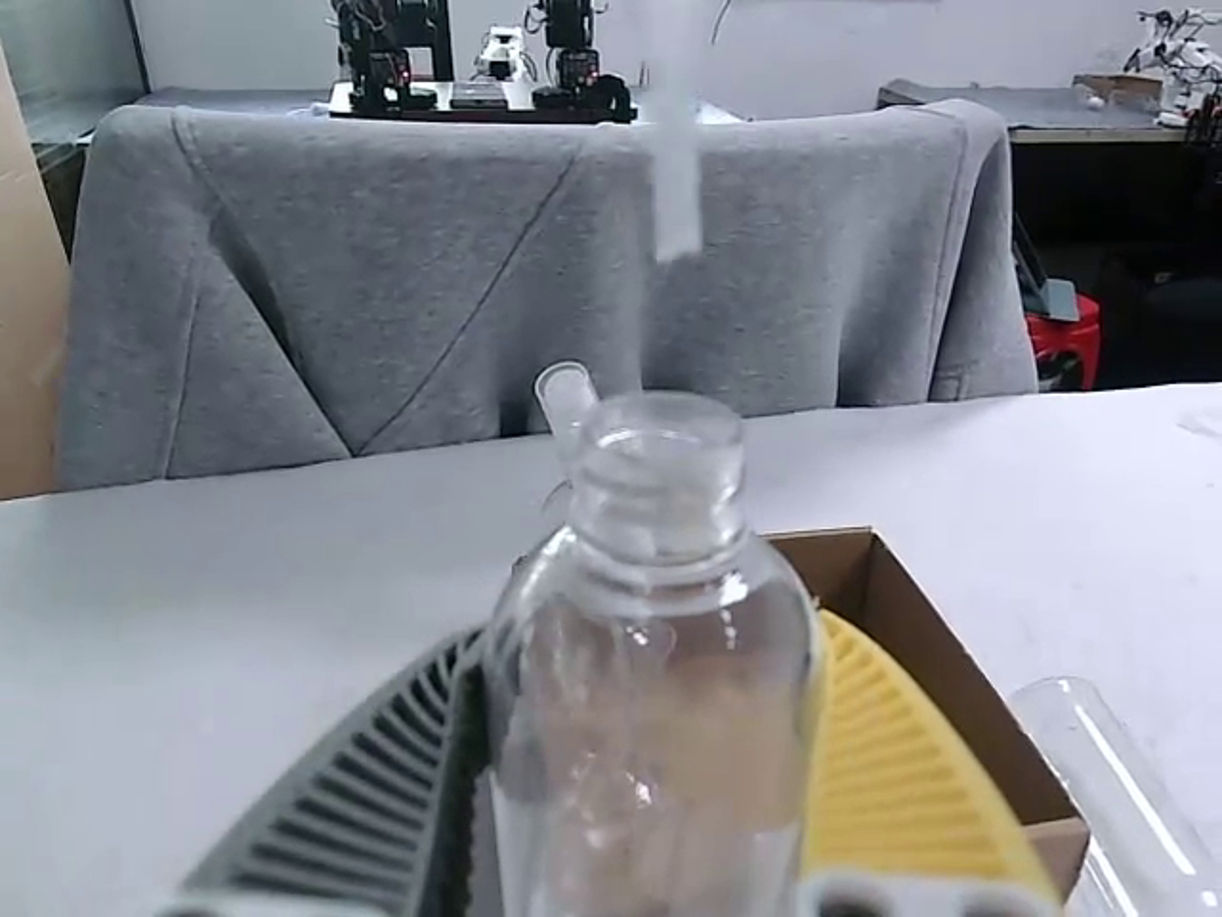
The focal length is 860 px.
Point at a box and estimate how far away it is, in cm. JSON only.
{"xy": [854, 574], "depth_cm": 36.5}
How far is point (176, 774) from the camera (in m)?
0.32
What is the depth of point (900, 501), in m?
0.45
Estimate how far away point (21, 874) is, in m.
0.28
